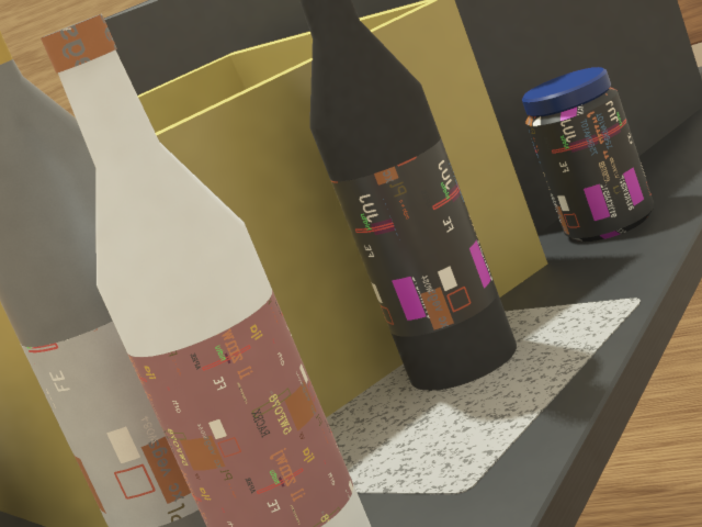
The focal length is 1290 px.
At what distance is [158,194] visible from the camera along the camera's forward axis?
0.590 meters

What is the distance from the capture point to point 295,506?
618 millimetres

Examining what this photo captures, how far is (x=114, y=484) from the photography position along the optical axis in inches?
27.43

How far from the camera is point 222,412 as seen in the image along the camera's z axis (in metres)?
0.602

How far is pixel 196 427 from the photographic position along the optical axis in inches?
23.87

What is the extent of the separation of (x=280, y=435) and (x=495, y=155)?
41.4 cm

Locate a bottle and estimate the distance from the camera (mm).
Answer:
(199, 315), 590 mm

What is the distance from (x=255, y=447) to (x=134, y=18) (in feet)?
2.544

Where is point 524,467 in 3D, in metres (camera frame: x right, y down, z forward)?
(0.094, 0.110, 0.693)

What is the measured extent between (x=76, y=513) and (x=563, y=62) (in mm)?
574

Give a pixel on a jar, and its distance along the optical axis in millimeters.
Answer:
[588, 155], 975 millimeters

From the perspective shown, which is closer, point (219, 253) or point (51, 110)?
point (219, 253)

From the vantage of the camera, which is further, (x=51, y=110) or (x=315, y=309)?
(x=315, y=309)

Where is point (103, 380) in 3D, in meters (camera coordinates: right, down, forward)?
(-0.129, 0.061, 0.676)

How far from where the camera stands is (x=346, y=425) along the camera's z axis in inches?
33.10

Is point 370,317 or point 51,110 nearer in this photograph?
point 51,110

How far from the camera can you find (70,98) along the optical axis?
0.591 m

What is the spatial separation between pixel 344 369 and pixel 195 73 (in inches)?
15.01

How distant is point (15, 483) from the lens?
88.0 centimetres
